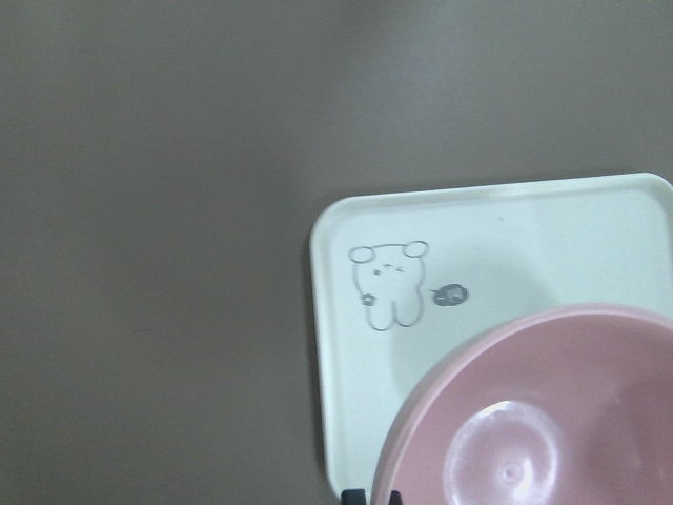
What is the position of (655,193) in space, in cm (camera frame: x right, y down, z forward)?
(25.4, -5.0, 38.8)

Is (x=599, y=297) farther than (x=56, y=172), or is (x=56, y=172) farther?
(x=599, y=297)

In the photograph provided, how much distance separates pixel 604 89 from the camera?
1.287ft

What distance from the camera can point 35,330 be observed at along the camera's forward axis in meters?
0.304

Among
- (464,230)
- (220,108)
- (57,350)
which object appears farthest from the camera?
(464,230)

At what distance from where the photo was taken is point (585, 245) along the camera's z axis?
378 millimetres

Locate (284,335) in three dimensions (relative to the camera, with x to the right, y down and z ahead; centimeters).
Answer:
(-3.6, 5.4, 33.1)

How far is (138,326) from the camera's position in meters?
0.315

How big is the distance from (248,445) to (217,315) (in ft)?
0.289

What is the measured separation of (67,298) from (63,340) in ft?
0.087

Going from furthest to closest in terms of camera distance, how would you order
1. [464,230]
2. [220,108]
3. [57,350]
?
[464,230] > [220,108] > [57,350]

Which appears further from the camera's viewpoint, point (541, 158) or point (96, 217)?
point (541, 158)

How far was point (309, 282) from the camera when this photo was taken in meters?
0.337

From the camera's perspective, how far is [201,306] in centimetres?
32.3

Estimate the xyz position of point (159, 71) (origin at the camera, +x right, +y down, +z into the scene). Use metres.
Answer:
(-0.120, -0.124, 0.329)

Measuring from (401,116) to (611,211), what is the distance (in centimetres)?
18.3

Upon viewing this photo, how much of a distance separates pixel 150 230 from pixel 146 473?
0.155 meters

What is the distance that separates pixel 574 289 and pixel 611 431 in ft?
0.602

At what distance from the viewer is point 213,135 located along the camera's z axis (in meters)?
0.332

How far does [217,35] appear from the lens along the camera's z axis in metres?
0.338

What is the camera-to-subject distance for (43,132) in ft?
1.025

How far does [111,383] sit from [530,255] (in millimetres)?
306

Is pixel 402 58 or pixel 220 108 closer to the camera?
pixel 220 108
